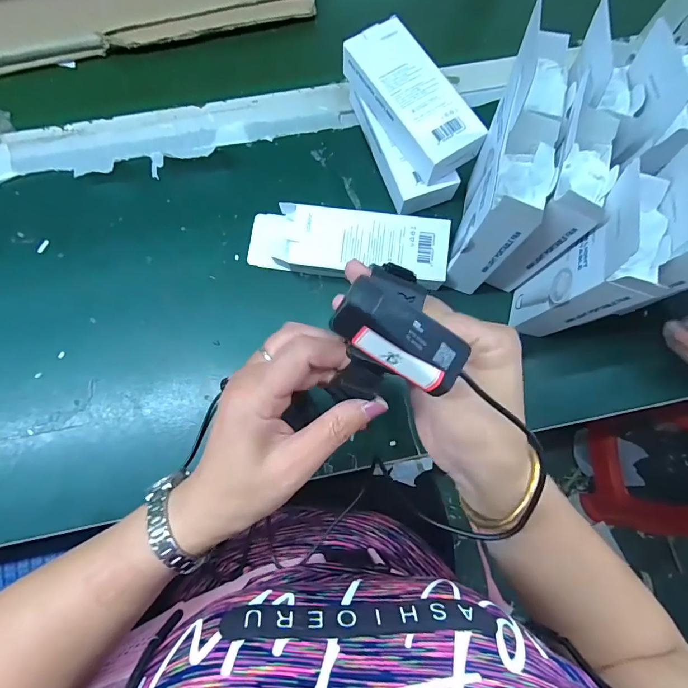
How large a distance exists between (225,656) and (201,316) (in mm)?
320

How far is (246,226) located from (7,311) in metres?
0.269

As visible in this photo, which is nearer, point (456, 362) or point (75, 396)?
point (456, 362)

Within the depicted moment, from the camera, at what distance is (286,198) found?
45.4cm

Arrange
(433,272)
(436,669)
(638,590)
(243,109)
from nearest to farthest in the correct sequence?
(436,669), (638,590), (433,272), (243,109)

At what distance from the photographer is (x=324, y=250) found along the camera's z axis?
1.334ft

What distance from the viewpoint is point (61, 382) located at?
16.27 inches

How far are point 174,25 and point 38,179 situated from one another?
25.0cm

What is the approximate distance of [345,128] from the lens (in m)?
0.477

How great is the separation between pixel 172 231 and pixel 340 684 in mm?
430

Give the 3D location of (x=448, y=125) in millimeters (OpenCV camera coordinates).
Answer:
(102, -213, 388)

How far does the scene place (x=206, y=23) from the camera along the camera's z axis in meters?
0.498

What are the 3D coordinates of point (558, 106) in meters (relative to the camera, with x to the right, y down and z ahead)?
(0.156, -0.172, 0.290)

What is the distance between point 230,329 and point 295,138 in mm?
240

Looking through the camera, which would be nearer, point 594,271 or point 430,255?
point 594,271

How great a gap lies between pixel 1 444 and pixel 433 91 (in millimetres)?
558

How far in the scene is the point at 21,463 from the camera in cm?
39.6

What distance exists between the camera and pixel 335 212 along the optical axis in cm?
41.5

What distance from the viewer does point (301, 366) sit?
0.220 meters

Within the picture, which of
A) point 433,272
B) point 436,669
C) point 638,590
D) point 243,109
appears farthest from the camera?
point 243,109

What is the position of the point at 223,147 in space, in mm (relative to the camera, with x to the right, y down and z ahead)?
(-140, -227, 462)

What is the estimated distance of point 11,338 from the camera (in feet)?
1.384

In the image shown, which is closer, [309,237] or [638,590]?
[638,590]
